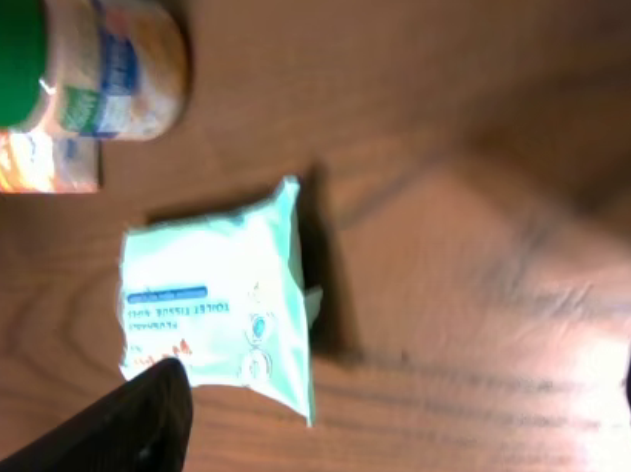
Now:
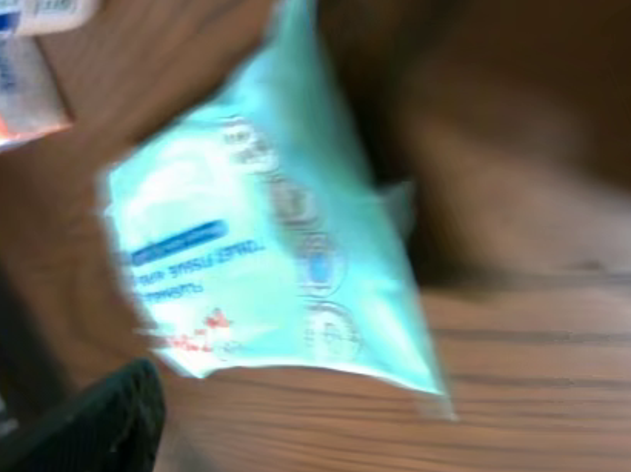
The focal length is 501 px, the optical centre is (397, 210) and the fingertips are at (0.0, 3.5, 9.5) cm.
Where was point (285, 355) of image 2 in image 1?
[222, 378]
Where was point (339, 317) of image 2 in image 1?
[263, 359]
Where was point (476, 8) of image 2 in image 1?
[377, 218]
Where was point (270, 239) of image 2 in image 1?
[235, 305]
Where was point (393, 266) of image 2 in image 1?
[300, 336]
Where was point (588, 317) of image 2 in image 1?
[402, 388]
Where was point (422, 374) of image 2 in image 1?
[302, 404]
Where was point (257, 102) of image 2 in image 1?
[254, 230]
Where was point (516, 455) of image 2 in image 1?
out of view
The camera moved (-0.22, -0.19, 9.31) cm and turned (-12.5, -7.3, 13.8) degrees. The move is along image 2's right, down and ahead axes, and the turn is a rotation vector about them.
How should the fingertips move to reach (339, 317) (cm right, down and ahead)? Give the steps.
Match in image 1: (263, 359)
Lens distortion: small
Corrected for the turn = (263, 359) rotated by (12.5, 7.3, -13.8) degrees = (357, 263)
Parallax in y = 263 - 317 = -54 px
Pixels from centre = 263 - 210 = 53 px
Depth = (focal length · move down - pixels from centre · move ahead) / parallax = (501 · (-0.19) - 53 · 9.31) / (-54) = (-95.19 - 493.43) / (-54) = -588.62 / (-54) = 10.9 cm
Right of the camera = (x - centre x) · depth / focal length = (339 - 397) · 10.9 / 501 = -1.3 cm
Down from the camera = (y - centre y) · depth / focal length = (317 - 210) · 10.9 / 501 = 2.3 cm
Offset = (right, down, depth) - fingertips = (-1.3, 2.3, 10.9) - (0.0, 3.5, 9.5) = (-1.3, -1.2, 1.4) cm
Between the fingers? no
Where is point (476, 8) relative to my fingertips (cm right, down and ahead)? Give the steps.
Match in image 1: (377, 218)
Lens distortion: small
Corrected for the turn = (377, 218) rotated by (12.5, 7.3, -13.8) degrees = (430, 105)
Parallax in y = 105 - 8 = 97 px
Pixels from centre = 105 - 210 = -105 px
Depth = (focal length · move down - pixels from centre · move ahead) / parallax = (501 · (-0.19) - (-105) · 9.31) / 97 = (-95.19 - (-977.55)) / 97 = 882.36 / 97 = 9.1 cm
Right of the camera = (x - centre x) · depth / focal length = (476 - 397) · 9.1 / 501 = 1.4 cm
Down from the camera = (y - centre y) · depth / focal length = (8 - 210) · 9.1 / 501 = -3.7 cm
Offset = (right, down, depth) - fingertips = (1.4, -3.7, 9.1) - (0.0, 3.5, 9.5) = (1.4, -7.2, -0.4) cm
Between the fingers? no
